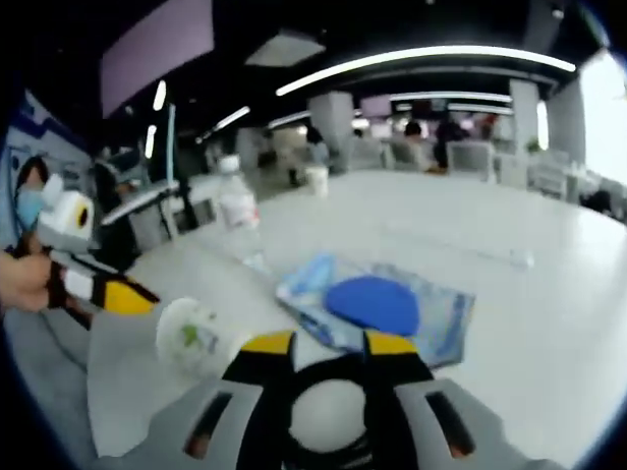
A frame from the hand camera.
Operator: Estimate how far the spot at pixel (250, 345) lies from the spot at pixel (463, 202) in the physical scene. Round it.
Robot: About 24 in.
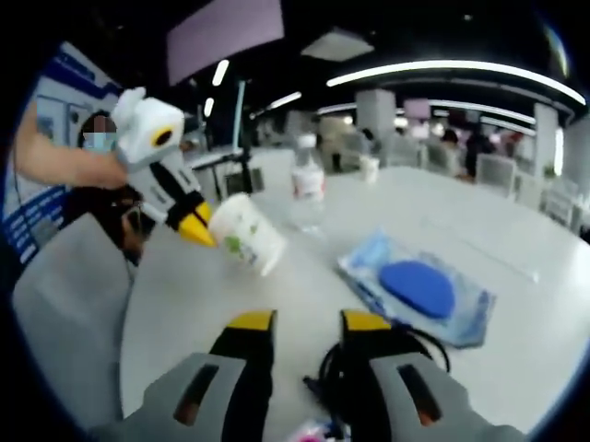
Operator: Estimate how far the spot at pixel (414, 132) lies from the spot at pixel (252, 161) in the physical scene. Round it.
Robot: About 109 in.
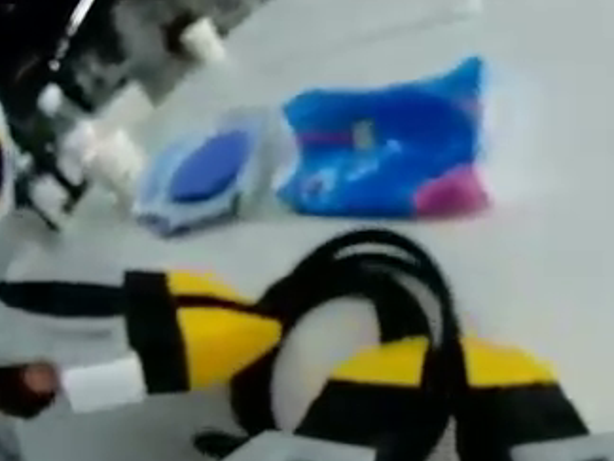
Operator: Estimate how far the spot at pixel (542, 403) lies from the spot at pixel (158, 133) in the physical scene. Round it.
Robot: About 27 in.
